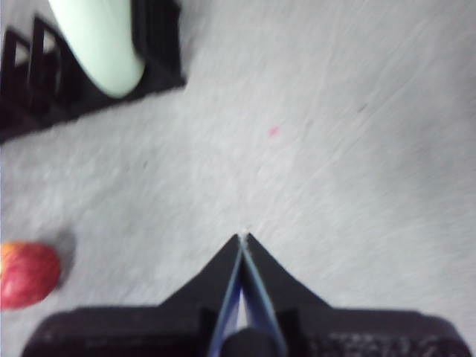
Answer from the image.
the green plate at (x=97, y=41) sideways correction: left 12.3 centimeters
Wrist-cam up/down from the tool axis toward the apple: down
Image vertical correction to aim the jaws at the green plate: up
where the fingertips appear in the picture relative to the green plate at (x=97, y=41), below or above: below
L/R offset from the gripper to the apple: left 22.9 centimeters
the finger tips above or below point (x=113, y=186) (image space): below
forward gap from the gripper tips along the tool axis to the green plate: 19.2 centimeters
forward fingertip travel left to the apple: 17.9 centimeters
